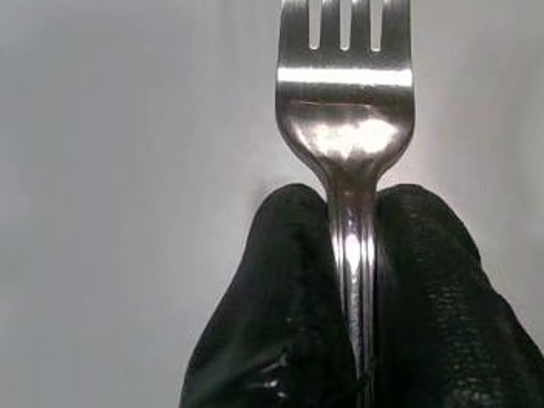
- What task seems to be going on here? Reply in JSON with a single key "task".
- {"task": "gripping a fork"}
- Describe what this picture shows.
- Two black gripper fingers hold a shiny silver metal fork by its handle in front of a plain grey surface.
- What is the range offset of point x=195, y=223 behind point x=326, y=125? Answer in mm.
- Approximately 55 mm.
- What's the z-distance of the fork at x=345, y=93 from the camera? Answer in mm.
- Roughly 105 mm.
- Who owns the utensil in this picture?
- Can't tell from the photo.
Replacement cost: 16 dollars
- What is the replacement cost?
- 16 dollars
- Depth-wise, point x=91, y=269 or point x=166, y=59: which comes first?
- point x=91, y=269
- Work out how far point x=40, y=340 is from the camera's viewpoint. Answer in mm.
- The camera is 145 mm from point x=40, y=340.
